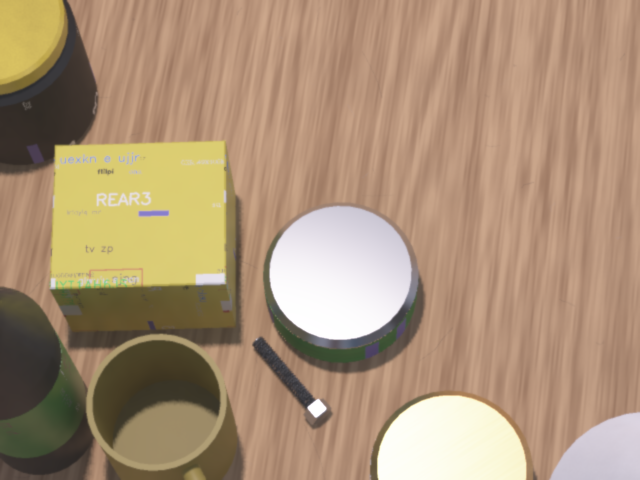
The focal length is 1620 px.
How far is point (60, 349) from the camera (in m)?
0.78
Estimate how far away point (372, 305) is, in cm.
87.5
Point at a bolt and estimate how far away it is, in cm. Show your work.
Position in the image: (293, 383)
Edges: (257, 339), (323, 418)
Apparent span = √((323 − 257)² + (418 − 339)²) = 103 px
Physical span ≈ 5.8 cm
Distance = focal length × physical span / apparent span = 1620 × 5.8 / 103 = 91.2 cm
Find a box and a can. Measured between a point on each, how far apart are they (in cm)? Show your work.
Box: at (144, 236), depth ≈ 85.0 cm
Can: at (340, 282), depth ≈ 88.0 cm
Difference across the image ≈ 10.6 cm
Depth difference = 88.0 − 85.0 = 3.0 cm
Straight-line distance = √(difference across the image² + depth difference²) = √(10.6² + 3.0²) = 11.0 cm
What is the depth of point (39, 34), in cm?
86.2
